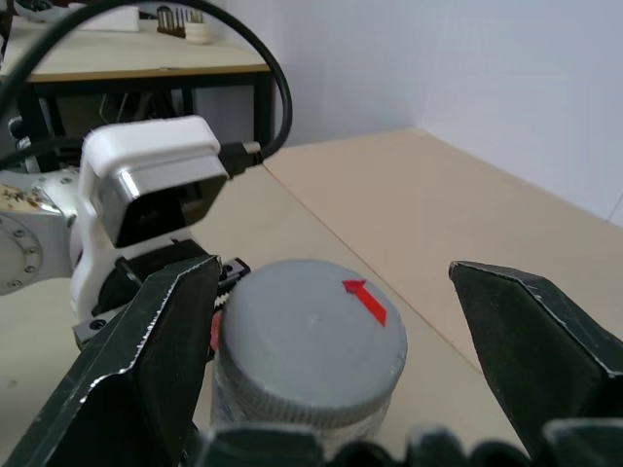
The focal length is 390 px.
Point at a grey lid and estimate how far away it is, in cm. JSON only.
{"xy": [308, 355], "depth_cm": 9.1}
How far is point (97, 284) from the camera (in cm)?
16.2
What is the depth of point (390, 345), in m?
0.095
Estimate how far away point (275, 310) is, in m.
0.101
